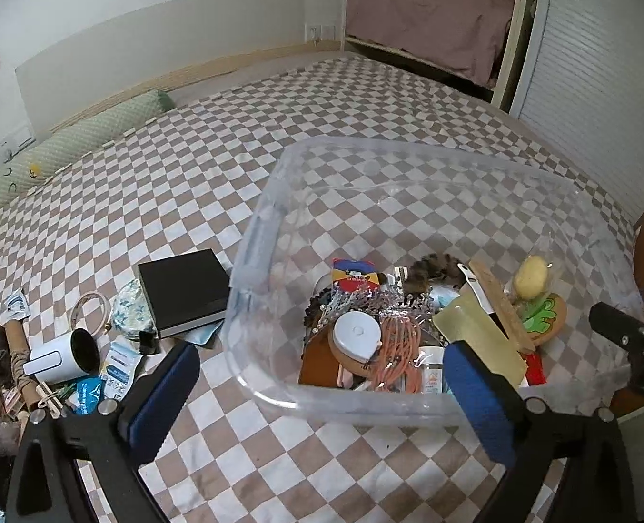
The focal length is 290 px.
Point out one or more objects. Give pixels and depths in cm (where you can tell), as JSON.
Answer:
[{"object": "checkered bed", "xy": [131, 182], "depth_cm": 57.2}, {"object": "clear container", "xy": [264, 238]}, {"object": "black book", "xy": [184, 290], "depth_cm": 34.6}]

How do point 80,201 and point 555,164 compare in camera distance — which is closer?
point 80,201

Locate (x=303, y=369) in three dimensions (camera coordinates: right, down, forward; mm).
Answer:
(-20, 117, 303)

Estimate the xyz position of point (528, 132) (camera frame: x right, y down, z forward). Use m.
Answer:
(0.696, -0.434, 0.734)

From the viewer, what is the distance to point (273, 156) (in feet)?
2.014

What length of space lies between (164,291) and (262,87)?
84.1 centimetres

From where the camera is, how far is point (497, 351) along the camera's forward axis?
25.7 centimetres

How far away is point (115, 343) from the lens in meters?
0.338

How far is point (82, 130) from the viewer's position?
2.076ft

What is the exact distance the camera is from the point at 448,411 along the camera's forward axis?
0.130 meters

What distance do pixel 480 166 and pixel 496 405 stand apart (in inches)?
11.38

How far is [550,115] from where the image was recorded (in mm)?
669

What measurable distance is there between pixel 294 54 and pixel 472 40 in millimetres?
753

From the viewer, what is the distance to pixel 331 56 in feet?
3.535

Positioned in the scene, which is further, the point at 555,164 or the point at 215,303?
the point at 555,164

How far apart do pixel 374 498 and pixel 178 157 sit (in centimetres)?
76.5

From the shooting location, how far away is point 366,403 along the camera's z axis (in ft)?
0.448

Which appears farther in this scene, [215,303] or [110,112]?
[110,112]
